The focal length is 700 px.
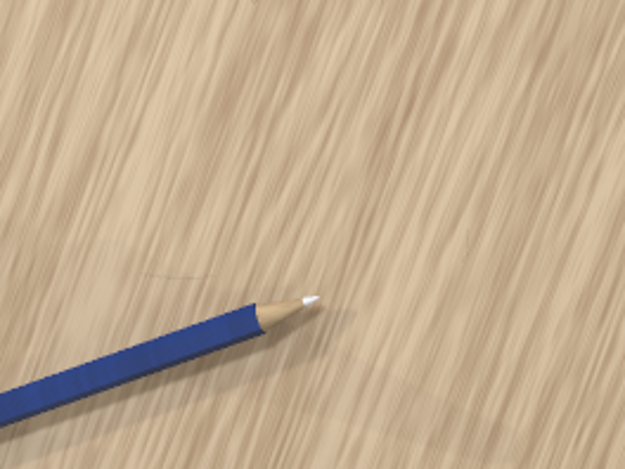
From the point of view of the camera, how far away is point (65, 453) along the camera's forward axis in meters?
0.166

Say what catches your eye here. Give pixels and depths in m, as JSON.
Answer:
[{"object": "pencil", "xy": [20, 403], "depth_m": 0.159}]

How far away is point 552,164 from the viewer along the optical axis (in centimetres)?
15.1

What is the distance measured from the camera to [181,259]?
0.525 feet

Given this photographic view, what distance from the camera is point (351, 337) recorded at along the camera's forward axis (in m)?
0.158

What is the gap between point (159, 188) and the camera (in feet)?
0.522

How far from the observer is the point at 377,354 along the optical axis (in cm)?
15.8

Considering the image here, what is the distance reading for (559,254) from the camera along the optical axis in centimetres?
15.2

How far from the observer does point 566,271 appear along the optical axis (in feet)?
0.501
